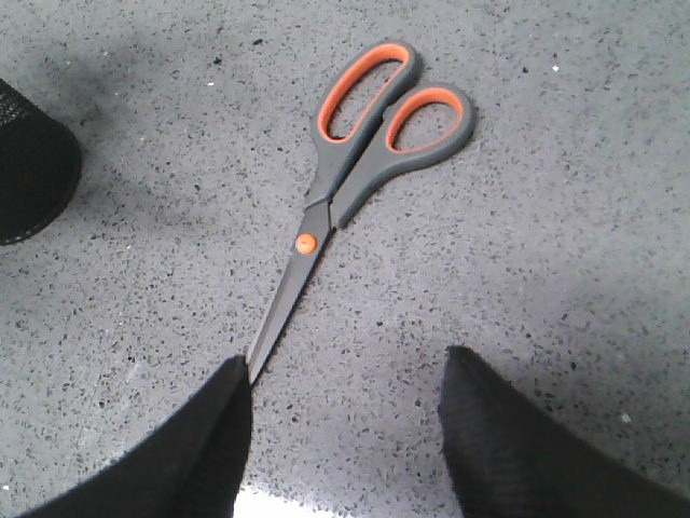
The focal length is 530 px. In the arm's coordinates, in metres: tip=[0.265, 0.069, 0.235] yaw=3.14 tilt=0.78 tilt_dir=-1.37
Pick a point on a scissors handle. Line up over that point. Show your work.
Scissors handle: at (339, 153)
Going straight down, the gripper lands at: (408, 430)
Offset right in the picture ~ -0.023 m
Offset up in the picture ~ 0.134 m
Picture right, in the arm's axes = (cos(yaw), sin(yaw)) = (cos(3.14), sin(3.14)) = (-1.000, 0.002)
Picture up, in the arm's axes = (-sin(yaw), cos(yaw)) = (-0.002, -1.000)
Move = offset right * picture right + offset up * picture up = -0.023 * (-1.000, 0.002) + 0.134 * (-0.002, -1.000) = (0.023, -0.134) m
New position = tip + move = (0.265, 0.069) + (0.023, -0.134) = (0.288, -0.065) m
Distance to move = sqrt(0.023**2 + (-0.134)**2) = 0.136 m
Lined up already (within 0.02 m)? 0.136 >= 0.02, so no
